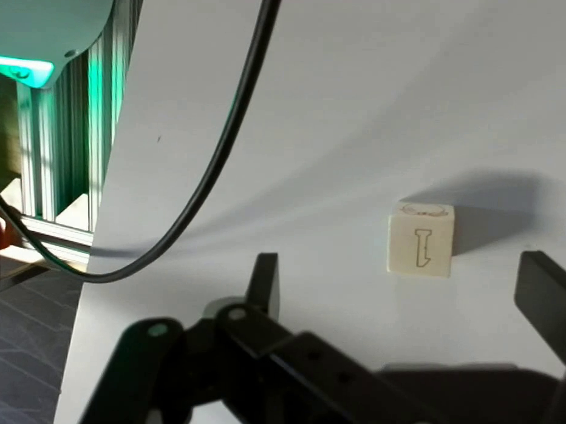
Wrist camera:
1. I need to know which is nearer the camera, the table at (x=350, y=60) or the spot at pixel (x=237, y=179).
I'd say the table at (x=350, y=60).
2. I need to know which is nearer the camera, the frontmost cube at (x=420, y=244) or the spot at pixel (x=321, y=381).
I'd say the spot at pixel (x=321, y=381).
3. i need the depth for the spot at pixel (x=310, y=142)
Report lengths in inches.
About 10 in.
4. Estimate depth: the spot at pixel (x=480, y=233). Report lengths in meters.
Maybe 0.23 m.
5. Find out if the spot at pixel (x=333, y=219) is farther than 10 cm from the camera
Yep.
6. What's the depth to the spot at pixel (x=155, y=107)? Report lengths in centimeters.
Somewhere near 27 cm.
